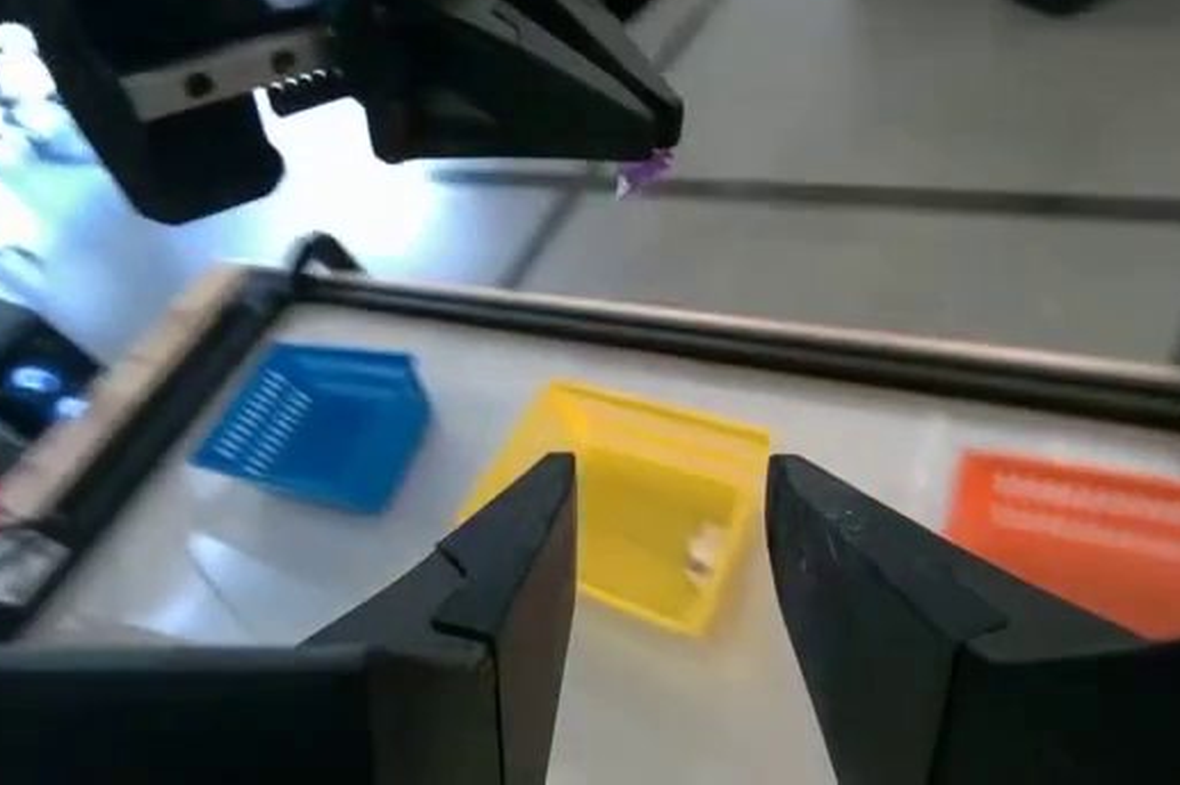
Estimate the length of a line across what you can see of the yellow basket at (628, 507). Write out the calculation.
True size ≈ 11.5 cm
Opposite edges: (582, 590), (659, 405)
Size in the image = √((659 - 582)² + (590 - 405)²) = 200 px
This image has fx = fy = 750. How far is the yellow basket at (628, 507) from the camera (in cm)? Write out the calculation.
Depth = focal length × true size / size in the image = 750 × 11.5 / 200 = 43.1 cm
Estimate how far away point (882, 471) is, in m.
0.415
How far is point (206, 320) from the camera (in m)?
0.739
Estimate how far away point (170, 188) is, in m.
0.177
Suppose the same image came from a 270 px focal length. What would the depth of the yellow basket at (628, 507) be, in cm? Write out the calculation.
Depth = focal length × true size / size in the image = 270 × 11.5 / 200 = 15.5 cm
